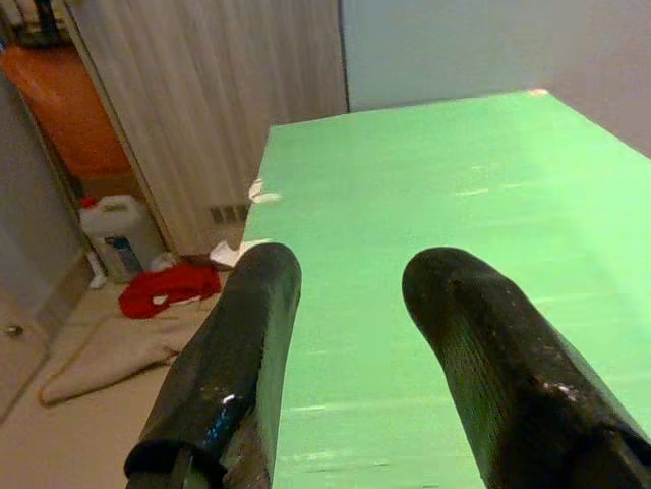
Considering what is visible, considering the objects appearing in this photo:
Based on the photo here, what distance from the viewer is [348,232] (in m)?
0.424

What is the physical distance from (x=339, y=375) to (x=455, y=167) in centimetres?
31.5

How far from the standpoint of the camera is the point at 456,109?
0.647 m

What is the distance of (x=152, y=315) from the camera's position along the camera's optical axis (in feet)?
3.510

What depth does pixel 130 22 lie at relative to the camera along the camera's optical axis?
31.74 inches

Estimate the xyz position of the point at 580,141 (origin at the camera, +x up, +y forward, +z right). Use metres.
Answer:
(0.124, 0.517, 0.322)

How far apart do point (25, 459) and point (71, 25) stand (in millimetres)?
855

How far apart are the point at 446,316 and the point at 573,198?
16.20 inches

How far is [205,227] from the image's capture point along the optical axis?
106.5cm

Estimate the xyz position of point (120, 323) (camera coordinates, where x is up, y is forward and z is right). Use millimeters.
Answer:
(-216, 1067, -528)

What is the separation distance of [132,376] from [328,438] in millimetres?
821

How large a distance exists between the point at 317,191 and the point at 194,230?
66.5 centimetres

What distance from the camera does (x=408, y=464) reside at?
0.235 metres

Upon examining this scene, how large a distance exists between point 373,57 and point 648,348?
21.05 inches

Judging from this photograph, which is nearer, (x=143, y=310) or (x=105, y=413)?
(x=105, y=413)

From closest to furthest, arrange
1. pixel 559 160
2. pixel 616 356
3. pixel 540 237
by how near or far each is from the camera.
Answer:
pixel 616 356, pixel 540 237, pixel 559 160

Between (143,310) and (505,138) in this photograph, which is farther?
(143,310)

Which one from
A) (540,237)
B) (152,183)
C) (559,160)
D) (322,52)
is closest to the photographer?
(540,237)

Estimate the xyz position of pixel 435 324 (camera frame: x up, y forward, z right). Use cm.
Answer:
(-1.8, 8.7, 2.4)

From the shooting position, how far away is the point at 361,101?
692 millimetres

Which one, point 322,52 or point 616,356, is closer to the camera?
point 616,356

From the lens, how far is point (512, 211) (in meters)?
0.415

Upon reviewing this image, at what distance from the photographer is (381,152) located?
22.03 inches
